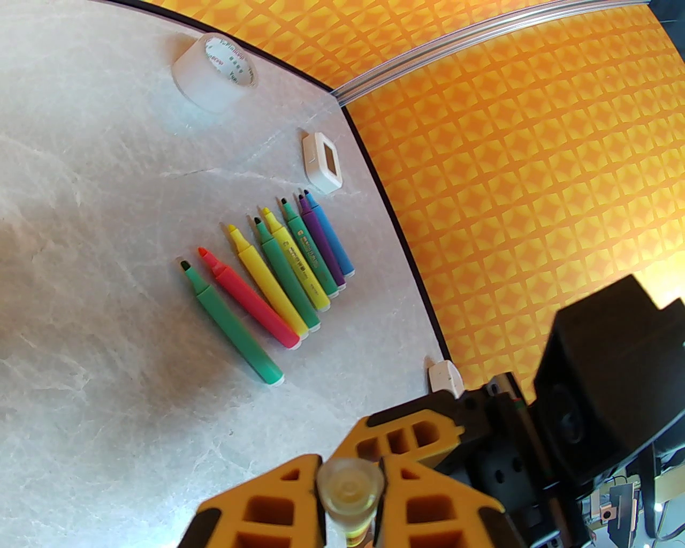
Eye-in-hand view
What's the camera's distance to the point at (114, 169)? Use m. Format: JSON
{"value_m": 0.210}
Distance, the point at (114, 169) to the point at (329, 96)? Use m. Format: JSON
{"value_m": 0.578}
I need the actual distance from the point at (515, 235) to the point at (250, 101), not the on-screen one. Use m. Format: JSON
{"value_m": 0.578}
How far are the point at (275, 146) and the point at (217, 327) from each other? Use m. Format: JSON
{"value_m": 0.259}
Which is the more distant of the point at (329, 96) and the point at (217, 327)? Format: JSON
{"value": "point at (329, 96)"}
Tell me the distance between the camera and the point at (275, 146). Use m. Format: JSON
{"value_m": 0.417}
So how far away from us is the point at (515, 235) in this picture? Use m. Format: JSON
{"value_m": 0.690}
